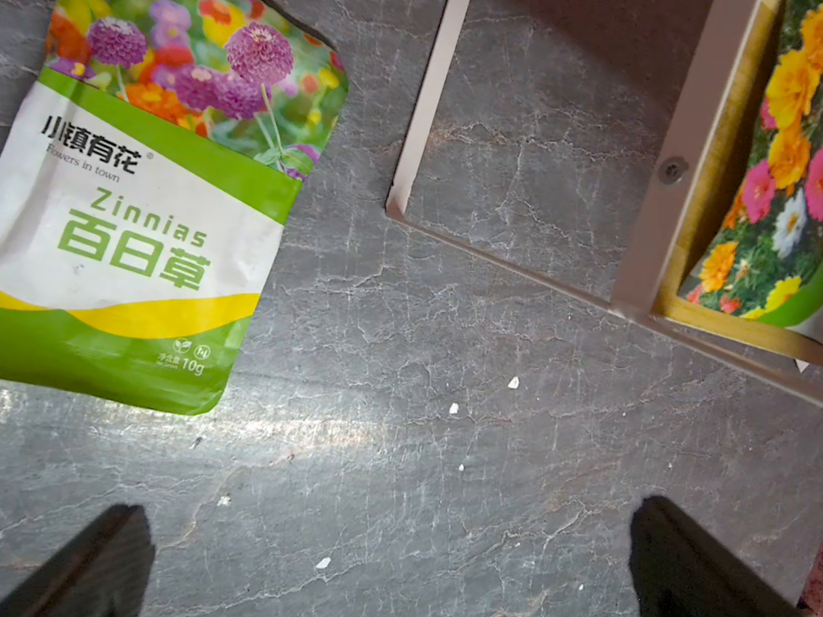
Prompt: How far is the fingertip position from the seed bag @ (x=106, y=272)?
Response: 17.1 centimetres, roughly.

